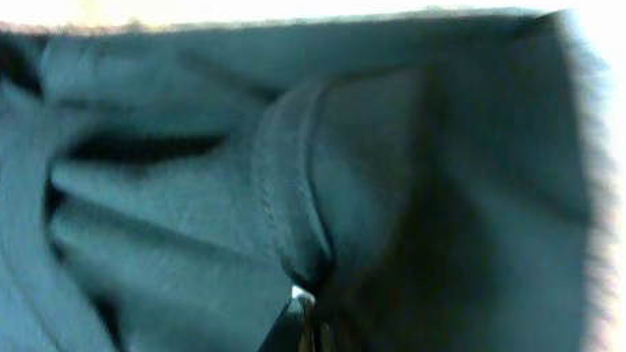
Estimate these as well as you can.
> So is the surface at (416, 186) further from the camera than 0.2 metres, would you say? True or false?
False.
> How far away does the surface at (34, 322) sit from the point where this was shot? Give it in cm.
The depth is 17.4 centimetres.
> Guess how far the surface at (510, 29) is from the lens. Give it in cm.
Roughly 14.0 centimetres from the viewpoint.
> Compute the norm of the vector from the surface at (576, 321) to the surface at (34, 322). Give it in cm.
About 20.3 centimetres.
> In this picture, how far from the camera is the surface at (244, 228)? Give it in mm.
Roughly 146 millimetres from the viewpoint.
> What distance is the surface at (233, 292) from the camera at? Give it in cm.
It's roughly 15.5 centimetres from the lens.
